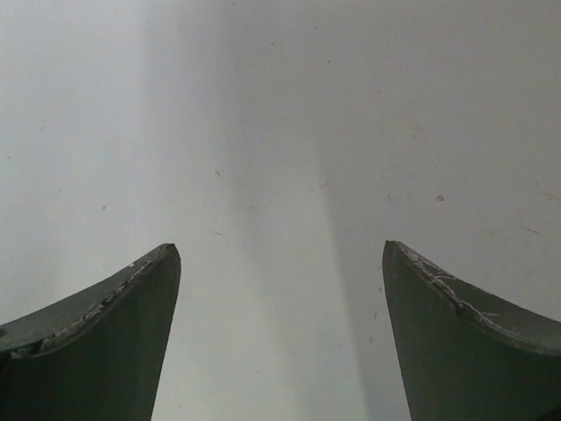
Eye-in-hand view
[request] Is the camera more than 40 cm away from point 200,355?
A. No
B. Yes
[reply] A.
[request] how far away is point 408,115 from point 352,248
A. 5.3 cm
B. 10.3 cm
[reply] B.
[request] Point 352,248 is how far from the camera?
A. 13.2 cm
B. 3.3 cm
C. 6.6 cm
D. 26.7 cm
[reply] D.
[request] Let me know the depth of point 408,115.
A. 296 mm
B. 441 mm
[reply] A.
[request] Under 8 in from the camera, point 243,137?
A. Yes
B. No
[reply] B.
